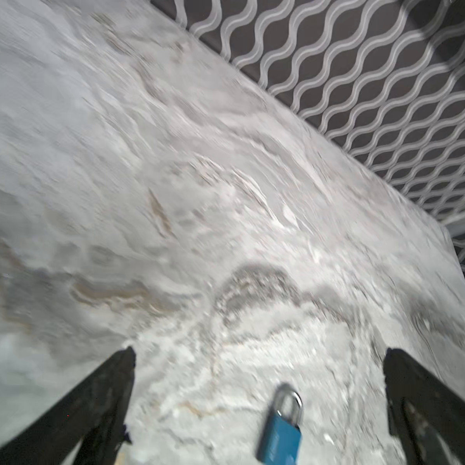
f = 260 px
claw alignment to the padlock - Right 2cm, down 18cm.
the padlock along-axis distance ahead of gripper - 6cm.
